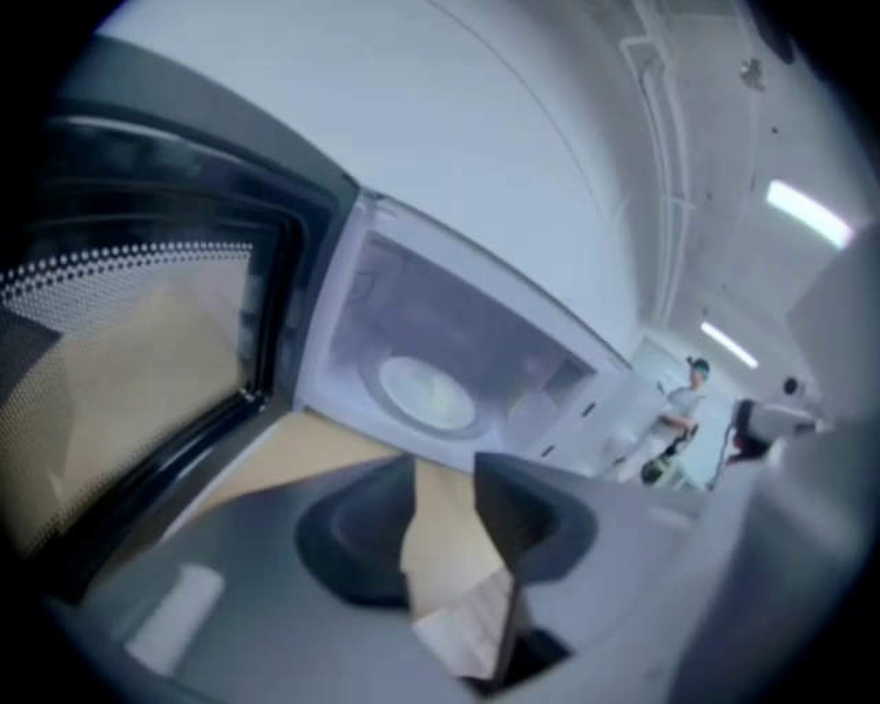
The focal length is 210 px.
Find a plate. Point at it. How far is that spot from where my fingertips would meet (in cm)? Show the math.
Where the fingertips would meet: pixel (456, 446), depth ≈ 11.0 cm
Plate: pixel (426, 393), depth ≈ 28.5 cm
Forward = object depth - fingertip depth = 28.5 - 11.0 = 17.5 cm
Right of the fingertips ≈ -3.0 cm
Down from the fingertips ≈ 0.6 cm
Total distance = √(forward² + right² + down²) = √(17.5² + (-3.0)² + 0.6²) = 17.8 cm
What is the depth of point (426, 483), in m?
0.232
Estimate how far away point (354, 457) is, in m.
0.211
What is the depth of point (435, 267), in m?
0.168
